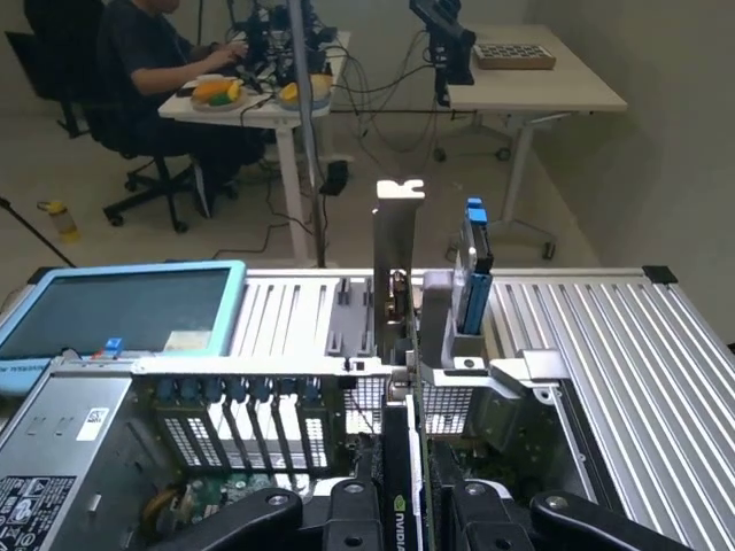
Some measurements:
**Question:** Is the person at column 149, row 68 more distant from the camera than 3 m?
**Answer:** no

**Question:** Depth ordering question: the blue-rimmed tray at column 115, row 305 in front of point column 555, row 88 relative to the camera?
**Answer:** yes

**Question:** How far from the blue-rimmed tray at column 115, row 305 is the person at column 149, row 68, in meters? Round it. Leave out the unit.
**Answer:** 1.56

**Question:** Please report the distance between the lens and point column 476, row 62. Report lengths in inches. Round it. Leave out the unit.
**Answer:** 74

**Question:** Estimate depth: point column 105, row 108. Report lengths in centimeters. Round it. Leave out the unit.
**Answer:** 189

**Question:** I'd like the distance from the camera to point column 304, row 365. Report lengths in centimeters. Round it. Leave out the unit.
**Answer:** 36

